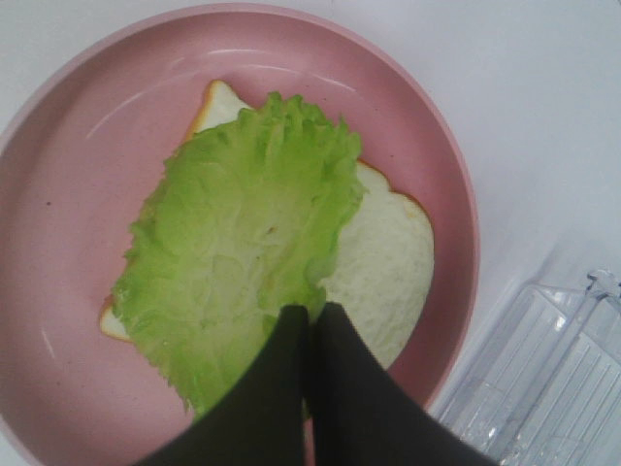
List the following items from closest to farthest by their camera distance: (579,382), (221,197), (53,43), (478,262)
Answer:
(221,197) → (53,43) → (478,262) → (579,382)

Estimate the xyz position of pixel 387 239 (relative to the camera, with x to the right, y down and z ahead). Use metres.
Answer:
(0.035, 0.011, 0.218)

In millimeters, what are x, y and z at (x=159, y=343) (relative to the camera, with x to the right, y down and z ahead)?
(-44, 37, 143)

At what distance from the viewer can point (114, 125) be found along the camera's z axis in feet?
0.631

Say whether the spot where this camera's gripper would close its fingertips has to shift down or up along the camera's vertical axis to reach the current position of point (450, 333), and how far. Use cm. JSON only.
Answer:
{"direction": "down", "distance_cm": 2.4}

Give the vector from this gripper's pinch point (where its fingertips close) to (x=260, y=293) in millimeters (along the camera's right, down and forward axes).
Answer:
(-14, -9, 16)

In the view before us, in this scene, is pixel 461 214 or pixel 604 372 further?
pixel 604 372

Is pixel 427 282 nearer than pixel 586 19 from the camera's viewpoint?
Yes

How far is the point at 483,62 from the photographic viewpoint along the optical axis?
25.4 centimetres

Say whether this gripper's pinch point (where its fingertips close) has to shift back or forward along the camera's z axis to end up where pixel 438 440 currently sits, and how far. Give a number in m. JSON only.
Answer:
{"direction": "back", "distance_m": 0.054}

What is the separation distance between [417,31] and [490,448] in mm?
230

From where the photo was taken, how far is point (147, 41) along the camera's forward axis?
180 millimetres

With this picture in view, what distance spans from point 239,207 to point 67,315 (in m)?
0.098

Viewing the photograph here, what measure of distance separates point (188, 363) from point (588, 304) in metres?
0.243

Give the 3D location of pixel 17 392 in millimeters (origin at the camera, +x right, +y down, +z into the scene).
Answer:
(-104, 63, 174)

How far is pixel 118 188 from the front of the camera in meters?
0.194

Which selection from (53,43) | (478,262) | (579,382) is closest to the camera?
(53,43)

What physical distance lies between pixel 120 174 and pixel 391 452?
164 mm

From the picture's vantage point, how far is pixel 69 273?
0.191 meters

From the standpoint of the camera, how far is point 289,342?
9.6cm

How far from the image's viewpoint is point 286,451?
0.062 metres

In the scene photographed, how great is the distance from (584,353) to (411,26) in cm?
21.7

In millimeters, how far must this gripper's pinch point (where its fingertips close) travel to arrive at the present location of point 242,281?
30

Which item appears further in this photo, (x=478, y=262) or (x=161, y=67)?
(x=478, y=262)

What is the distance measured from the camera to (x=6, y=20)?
0.185 m

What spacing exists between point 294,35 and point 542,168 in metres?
0.161

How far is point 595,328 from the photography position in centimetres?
29.1
